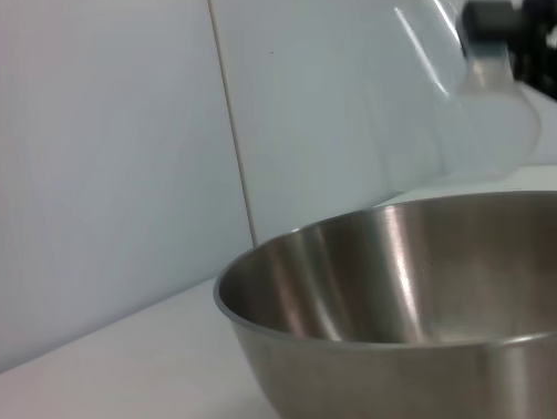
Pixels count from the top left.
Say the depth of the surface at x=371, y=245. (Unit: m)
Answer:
0.40
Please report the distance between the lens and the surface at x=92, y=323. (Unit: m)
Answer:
0.59
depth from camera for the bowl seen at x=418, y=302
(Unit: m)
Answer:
0.40
